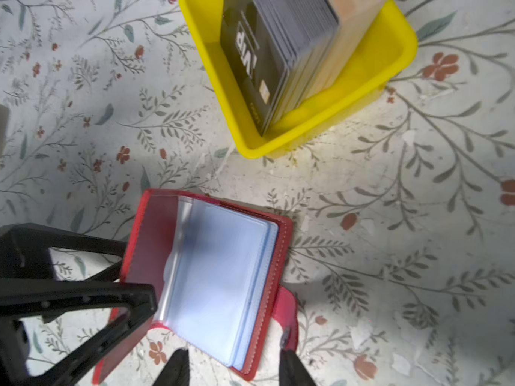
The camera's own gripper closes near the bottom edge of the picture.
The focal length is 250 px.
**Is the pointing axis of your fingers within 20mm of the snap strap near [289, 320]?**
Nope

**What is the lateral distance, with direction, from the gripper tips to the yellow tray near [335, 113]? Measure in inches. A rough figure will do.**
2in to the right

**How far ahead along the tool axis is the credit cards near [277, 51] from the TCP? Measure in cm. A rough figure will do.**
9cm

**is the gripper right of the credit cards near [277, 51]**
Nope

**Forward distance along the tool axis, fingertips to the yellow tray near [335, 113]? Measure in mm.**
74mm

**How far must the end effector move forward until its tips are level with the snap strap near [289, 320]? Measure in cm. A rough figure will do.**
5cm

